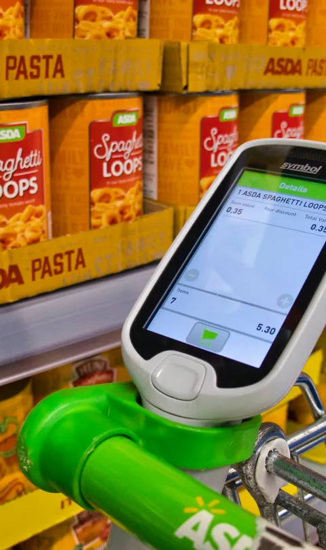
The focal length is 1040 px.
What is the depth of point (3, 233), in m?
0.601
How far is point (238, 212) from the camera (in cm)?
46.2
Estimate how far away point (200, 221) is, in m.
0.465
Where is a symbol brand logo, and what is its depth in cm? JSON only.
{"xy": [301, 168], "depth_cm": 46.5}
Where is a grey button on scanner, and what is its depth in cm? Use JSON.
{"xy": [179, 377], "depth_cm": 42.5}
